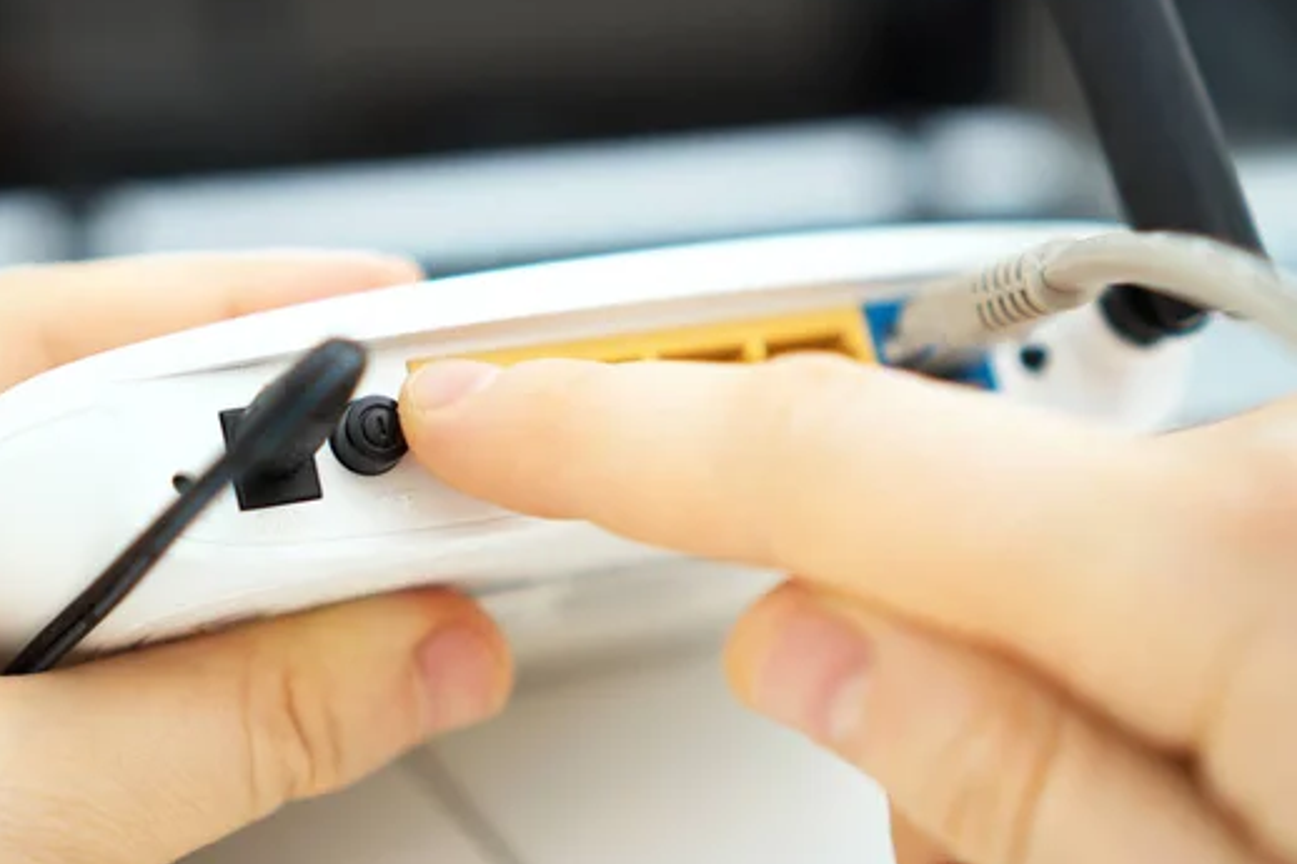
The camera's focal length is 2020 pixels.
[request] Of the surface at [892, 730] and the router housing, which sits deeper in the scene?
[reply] Comparing how far the surface at [892, 730] and the router housing are from the camera, the farther is the router housing.
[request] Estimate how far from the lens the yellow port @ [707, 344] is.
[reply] Relative to the camera, the yellow port @ [707, 344] sits at a depth of 24.8 centimeters.
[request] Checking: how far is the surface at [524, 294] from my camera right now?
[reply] From the look of it, the surface at [524, 294] is 23.7 centimeters from the camera.
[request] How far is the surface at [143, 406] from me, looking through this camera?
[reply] The range from the camera to the surface at [143, 406] is 22.4 centimeters.
